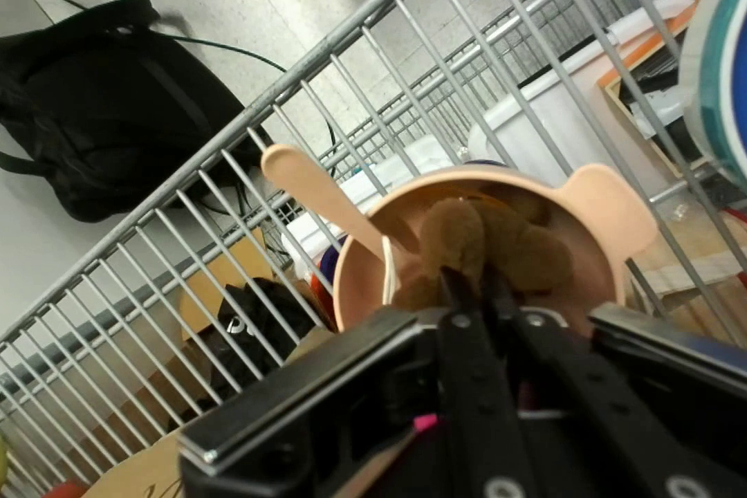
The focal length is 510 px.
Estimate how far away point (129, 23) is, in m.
0.832
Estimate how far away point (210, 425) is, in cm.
8.8
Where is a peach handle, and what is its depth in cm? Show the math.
Position in the image: (608, 205)
Edges: (579, 168), (641, 250)
Span in pixels = √((641 − 579)² + (250 − 168)²) = 103 px
Physical span ≈ 3.7 cm
Depth = focal length × physical span ÷ span in pixels = 510 × 3.7 ÷ 103 = 18.3 cm
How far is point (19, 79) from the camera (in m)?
0.674
